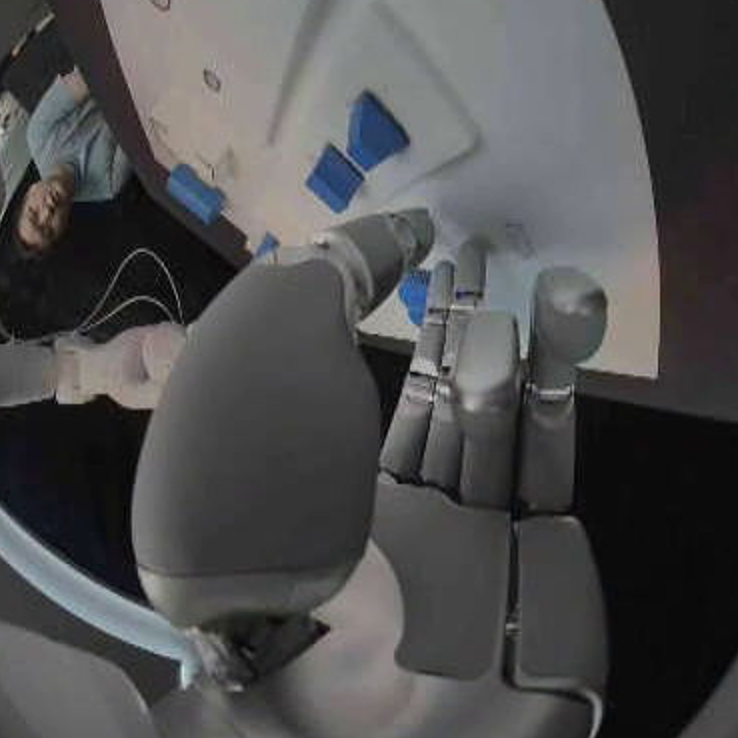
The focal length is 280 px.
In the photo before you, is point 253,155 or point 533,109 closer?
point 533,109

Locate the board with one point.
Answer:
(481, 27)

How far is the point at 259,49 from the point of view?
0.074m

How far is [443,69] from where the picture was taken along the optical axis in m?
0.062

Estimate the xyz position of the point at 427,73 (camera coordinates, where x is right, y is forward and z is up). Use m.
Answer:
(0.018, 0.063, 0.072)

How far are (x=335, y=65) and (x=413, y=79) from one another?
0.030 meters

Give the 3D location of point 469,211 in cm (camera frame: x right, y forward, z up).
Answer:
(4.7, 11.3, 5.7)

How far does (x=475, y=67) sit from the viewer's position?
0.187 feet

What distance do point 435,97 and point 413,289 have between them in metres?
0.121

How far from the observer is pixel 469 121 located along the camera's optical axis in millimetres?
73

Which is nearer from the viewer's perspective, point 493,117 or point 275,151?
point 493,117

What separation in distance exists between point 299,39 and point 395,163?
5.5cm

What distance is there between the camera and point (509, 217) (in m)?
0.102

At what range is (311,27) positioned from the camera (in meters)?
0.064

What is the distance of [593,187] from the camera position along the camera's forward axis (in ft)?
0.218

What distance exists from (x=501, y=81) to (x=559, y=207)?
0.047m

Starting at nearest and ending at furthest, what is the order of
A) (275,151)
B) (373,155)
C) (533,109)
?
(533,109) < (373,155) < (275,151)

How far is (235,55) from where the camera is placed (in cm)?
7.9
